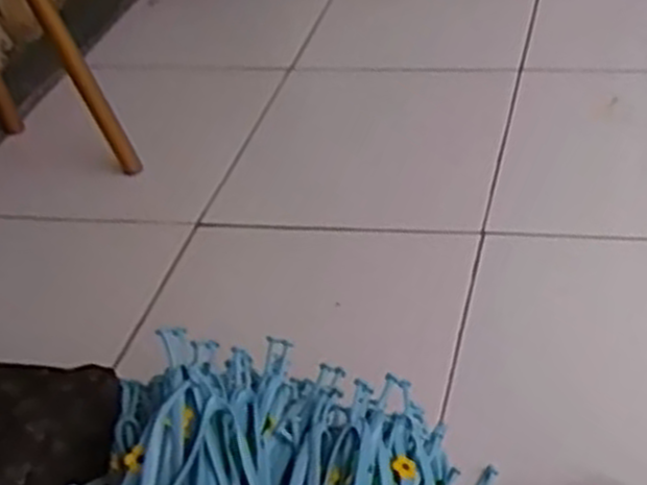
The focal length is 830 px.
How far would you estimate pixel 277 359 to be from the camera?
773mm

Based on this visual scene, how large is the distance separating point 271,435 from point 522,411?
0.268 metres

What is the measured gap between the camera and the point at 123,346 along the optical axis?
1031mm

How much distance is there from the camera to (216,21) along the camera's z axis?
1.543 m

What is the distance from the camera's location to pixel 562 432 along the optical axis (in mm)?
820

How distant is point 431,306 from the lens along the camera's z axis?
0.981m

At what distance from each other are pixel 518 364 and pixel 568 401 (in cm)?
7.3

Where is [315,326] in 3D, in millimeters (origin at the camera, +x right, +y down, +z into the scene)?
(-2, 97, 968)

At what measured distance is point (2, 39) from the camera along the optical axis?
1389mm

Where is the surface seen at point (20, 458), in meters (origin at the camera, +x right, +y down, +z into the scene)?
(-0.241, 0.182, 0.766)

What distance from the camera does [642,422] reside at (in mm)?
806

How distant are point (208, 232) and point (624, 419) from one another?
600mm

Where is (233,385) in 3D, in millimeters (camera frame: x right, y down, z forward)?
(-71, 124, 750)

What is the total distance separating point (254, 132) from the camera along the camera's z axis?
1290 mm

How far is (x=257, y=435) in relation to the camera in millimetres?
739
